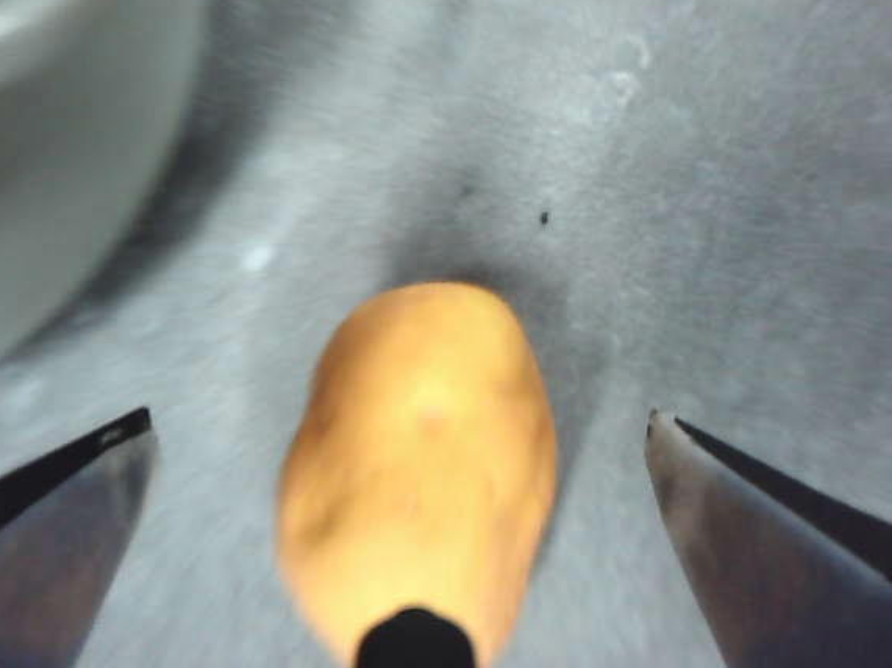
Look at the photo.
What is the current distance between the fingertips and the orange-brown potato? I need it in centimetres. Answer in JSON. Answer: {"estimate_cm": 1.3}
